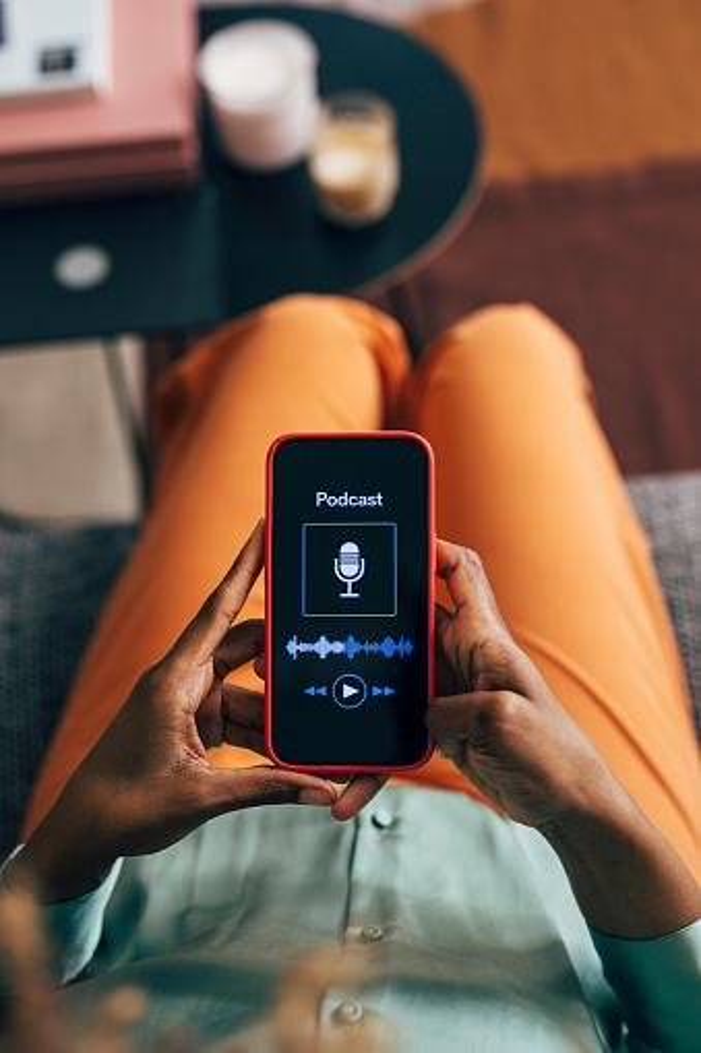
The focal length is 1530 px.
Judging by the image, how wide do you think the smartphone is (centimetres)? Tell me briefly.
Answer:
I'd say 6.7 centimetres.
So how long's the smartphone (centimetres)? Tell me briefly.
Answer:
13.9 centimetres or so.
Check whether the red phone case measures more than 10 centimetres from side to side.
Answer:
nope
What's the distance between the smartphone seen at (348, 603) and the red phone case seen at (269, 609) (centimetres)? Tell me briefly.
Answer:
Roughly 3.3 centimetres in a straight line.
How far does the camera sit from the red phone case (centimetres)? Tell me briefly.
Answer:
64.0 centimetres or so.
What length does the red phone case have (centimetres)? Tell me briefly.
Answer:
It measures roughly 14.1 centimetres.
